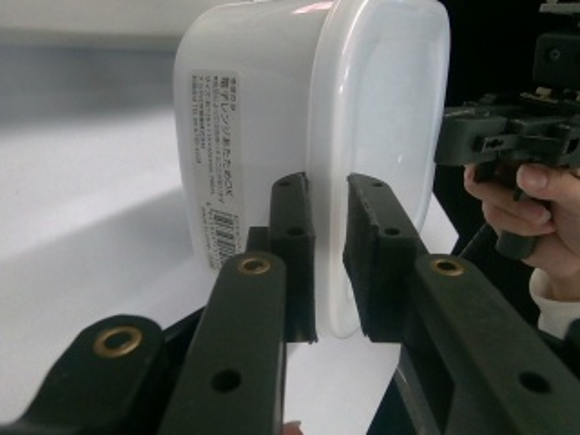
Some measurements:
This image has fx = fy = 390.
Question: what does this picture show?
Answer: A close-up from a gripper camera of dark jaws at the lid edge of a white plastic tub, with a hand holding a dark device at the right.

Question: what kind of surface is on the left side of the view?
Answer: A plain white surface with soft shadows.

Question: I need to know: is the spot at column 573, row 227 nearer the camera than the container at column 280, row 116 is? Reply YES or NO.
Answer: NO.

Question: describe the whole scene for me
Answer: A white plastic container with a translucent lid sits between the dark jaws of a gripper, with a printed Japanese label and barcode on its side. The left side is a plain white surface with soft shadows. At the right, a hand holds another dark mechanical device against a black background.

